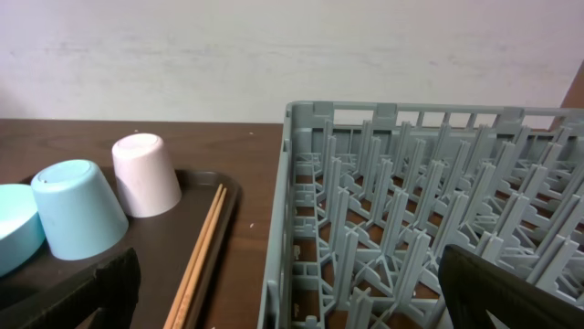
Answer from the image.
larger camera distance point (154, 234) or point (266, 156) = point (266, 156)
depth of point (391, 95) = 591mm
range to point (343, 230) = 281mm
